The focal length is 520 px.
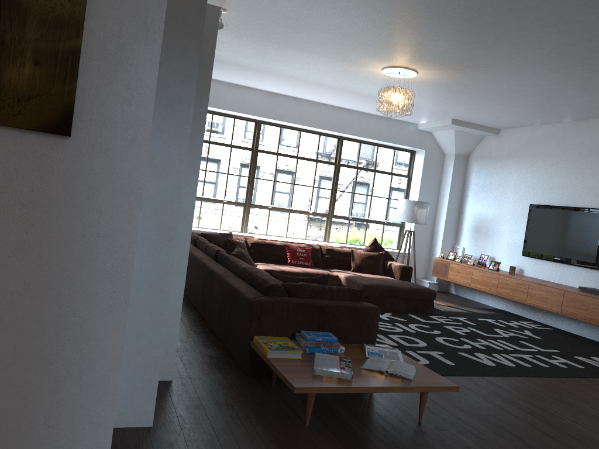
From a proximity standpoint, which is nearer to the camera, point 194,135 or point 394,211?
point 194,135

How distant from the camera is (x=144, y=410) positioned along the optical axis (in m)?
2.67

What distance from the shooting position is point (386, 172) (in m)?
9.74

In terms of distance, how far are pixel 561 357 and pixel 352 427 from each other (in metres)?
3.55

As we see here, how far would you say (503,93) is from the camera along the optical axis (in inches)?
258

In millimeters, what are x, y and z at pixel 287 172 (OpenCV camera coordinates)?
(-209, -911, 9030)

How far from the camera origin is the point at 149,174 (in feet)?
8.47

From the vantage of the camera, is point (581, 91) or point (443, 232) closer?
point (581, 91)

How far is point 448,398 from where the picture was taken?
3766mm

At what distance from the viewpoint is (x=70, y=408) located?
52.4 inches

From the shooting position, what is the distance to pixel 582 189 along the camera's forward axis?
729 cm

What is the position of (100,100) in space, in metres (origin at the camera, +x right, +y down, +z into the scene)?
(-0.50, -0.31, 1.29)

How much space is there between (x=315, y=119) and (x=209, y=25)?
560 cm

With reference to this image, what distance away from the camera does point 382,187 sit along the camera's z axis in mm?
9748

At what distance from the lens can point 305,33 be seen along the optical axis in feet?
17.5

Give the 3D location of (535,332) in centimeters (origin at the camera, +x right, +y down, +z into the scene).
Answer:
(309, 141, 680)

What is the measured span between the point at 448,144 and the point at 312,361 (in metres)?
7.08

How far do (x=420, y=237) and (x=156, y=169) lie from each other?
777 cm

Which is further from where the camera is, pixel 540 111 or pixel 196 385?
pixel 540 111

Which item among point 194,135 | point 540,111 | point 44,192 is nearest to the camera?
point 44,192

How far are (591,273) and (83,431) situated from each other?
23.7 ft

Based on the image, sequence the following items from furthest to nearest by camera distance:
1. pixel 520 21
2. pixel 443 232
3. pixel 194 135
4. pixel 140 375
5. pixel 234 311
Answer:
pixel 443 232 > pixel 520 21 > pixel 234 311 > pixel 194 135 > pixel 140 375

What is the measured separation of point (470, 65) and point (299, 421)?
4305mm
